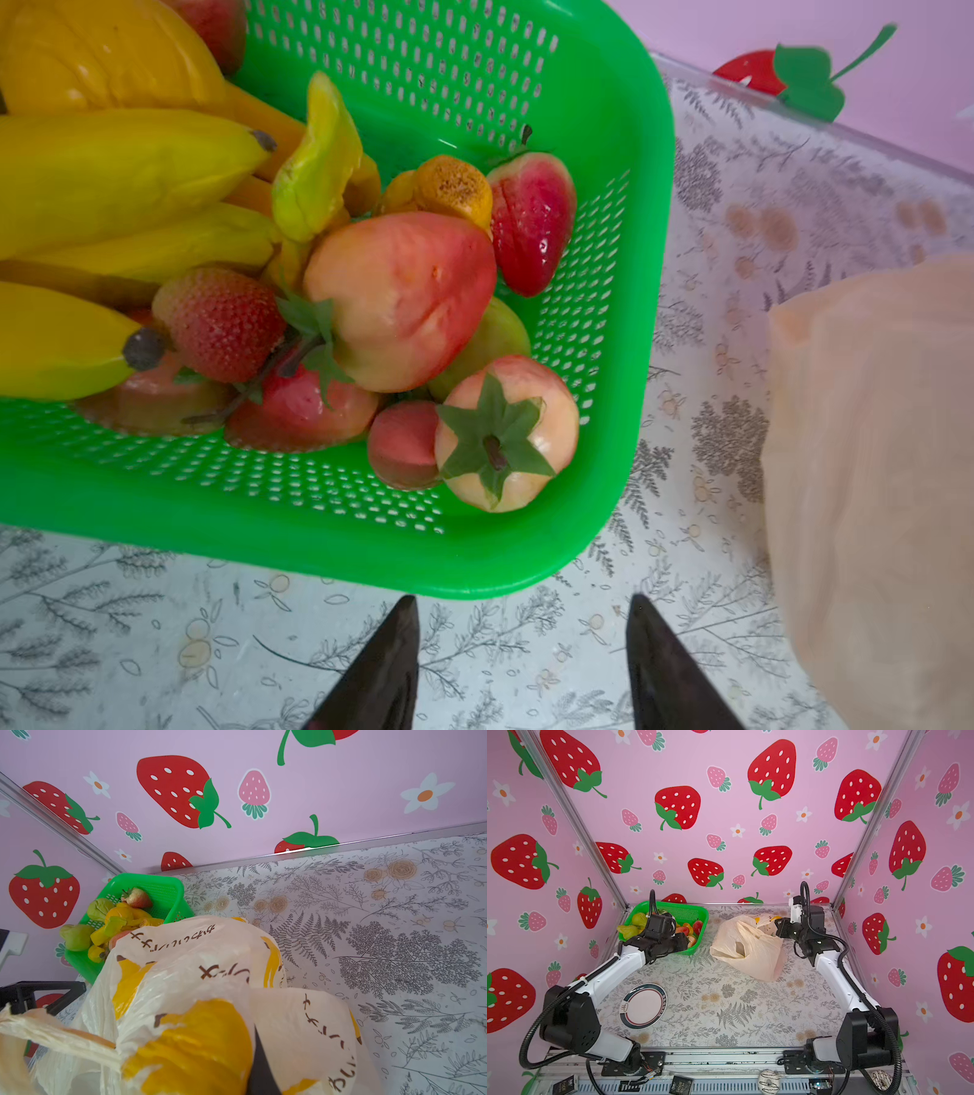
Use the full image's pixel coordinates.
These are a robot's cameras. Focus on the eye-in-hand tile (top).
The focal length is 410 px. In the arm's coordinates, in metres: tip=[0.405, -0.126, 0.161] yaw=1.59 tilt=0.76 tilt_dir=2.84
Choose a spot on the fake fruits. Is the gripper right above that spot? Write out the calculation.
Fake fruits: pixel (401, 302)
Going straight down, the gripper lands at: (478, 576)
Offset right in the picture: about -0.031 m
Offset up in the picture: about 0.084 m
Picture right, in the arm's axes = (cos(yaw), sin(yaw)) = (cos(1.59), sin(1.59)) = (-0.019, 1.000)
Picture up, in the arm's axes = (-sin(yaw), cos(yaw)) = (-1.000, -0.019)
Move = offset right * picture right + offset up * picture up = -0.031 * (-0.019, 1.000) + 0.084 * (-1.000, -0.019) = (-0.083, -0.033) m
New position = tip + move = (0.405, -0.126) + (-0.083, -0.033) = (0.322, -0.159) m
Length of the move = sqrt((-0.083)^2 + (-0.033)^2) = 0.089 m
Lined up (within 0.02 m)? 0.089 >= 0.02, so no
